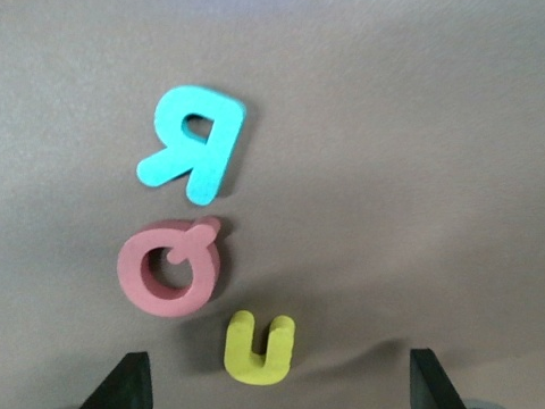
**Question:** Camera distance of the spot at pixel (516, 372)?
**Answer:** 15.6 cm

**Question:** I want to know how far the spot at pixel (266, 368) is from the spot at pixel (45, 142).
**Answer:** 10.5 cm

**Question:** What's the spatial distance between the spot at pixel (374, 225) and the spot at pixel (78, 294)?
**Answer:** 10.7 cm

